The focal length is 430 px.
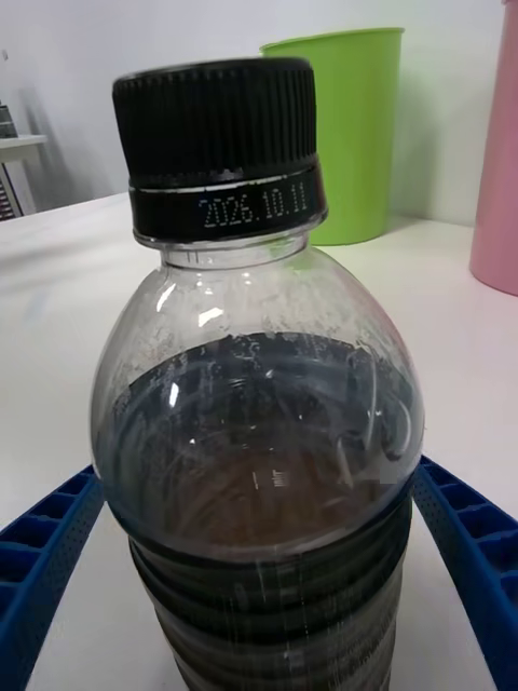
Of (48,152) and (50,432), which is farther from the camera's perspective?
(48,152)

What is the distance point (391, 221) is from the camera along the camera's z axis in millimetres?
610

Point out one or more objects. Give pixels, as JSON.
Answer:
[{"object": "bottle", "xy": [254, 432]}]

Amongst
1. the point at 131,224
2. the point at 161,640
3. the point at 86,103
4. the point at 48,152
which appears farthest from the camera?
the point at 48,152

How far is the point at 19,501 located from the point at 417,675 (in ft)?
0.68

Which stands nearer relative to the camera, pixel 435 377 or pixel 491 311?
pixel 435 377

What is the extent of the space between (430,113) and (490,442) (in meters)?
0.47

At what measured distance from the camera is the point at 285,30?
0.65 m

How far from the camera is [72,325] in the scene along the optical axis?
420mm

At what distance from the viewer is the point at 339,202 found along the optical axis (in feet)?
1.67

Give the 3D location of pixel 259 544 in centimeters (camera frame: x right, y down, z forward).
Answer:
(0.1, 3.6, 7.9)

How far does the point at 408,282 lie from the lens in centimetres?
42.7

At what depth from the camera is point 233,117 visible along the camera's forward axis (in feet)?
0.24

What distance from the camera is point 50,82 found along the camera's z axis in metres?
1.46

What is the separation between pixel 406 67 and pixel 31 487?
617 mm

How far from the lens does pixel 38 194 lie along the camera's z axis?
217.7 centimetres

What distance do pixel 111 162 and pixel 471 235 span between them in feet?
3.88

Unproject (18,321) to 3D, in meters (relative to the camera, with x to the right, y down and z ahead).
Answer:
(-0.248, -0.029, 0.444)
